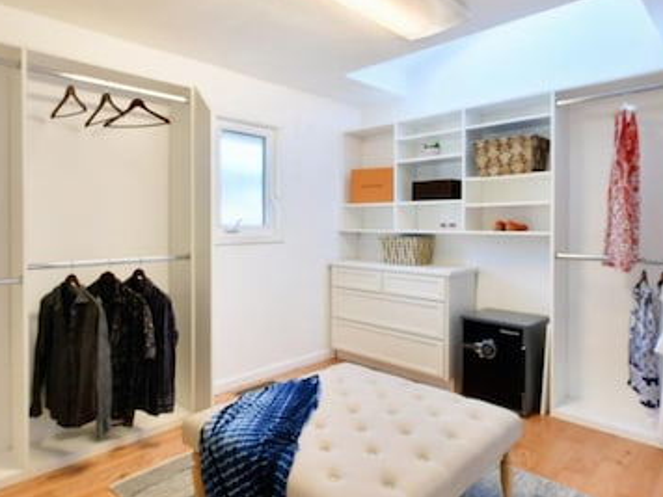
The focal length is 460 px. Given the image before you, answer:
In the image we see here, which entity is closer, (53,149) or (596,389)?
(53,149)

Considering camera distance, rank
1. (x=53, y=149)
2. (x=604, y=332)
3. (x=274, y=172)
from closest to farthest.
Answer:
(x=53, y=149), (x=604, y=332), (x=274, y=172)

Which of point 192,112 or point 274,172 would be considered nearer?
point 192,112

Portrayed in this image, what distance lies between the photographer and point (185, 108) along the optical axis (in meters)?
2.76

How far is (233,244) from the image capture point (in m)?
3.44

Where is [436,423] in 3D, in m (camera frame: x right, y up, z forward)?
(0.42, -0.69, 1.88)

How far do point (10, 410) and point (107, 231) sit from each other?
105 cm

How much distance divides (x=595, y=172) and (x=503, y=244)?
789mm

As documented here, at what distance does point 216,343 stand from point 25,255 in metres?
1.48

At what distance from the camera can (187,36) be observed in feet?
8.95

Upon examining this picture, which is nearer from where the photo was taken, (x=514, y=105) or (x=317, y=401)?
(x=317, y=401)

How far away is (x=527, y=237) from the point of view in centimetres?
330

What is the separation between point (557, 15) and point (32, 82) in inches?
131

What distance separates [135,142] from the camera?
9.24ft

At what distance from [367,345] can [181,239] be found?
179 cm

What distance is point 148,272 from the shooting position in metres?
2.95

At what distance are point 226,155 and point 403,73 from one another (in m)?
1.73

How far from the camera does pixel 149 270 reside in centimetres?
296

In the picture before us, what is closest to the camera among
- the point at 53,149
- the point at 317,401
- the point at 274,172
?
the point at 317,401

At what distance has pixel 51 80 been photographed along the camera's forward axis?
2476 millimetres

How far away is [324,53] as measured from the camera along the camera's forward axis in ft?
9.83

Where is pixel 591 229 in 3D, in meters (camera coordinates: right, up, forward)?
(1.71, 0.13, 3.01)

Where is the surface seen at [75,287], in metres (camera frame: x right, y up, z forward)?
(-1.35, -0.20, 2.43)
